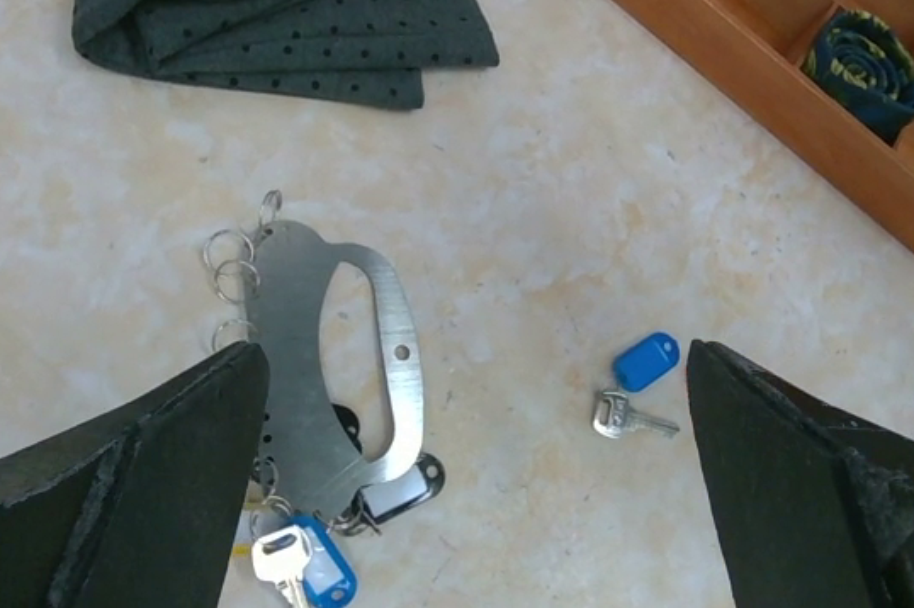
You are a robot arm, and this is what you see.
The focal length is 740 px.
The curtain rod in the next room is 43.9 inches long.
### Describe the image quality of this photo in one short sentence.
The scene is evenly lit, but the picture is slightly soft in its fine details.

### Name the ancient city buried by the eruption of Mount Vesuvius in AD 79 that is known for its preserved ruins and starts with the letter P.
Pompeii

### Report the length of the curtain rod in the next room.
The curtain rod is 43.9 inches long.

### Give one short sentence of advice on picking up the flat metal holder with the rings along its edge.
Grip it by its curved handle and lift slowly so the attached rings and tags don't snag.

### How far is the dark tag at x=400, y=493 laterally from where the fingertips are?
left: 3.6 cm

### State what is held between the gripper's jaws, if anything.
nothing

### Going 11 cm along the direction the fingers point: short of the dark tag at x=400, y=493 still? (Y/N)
N

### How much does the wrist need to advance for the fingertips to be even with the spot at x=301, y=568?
~2.3 cm

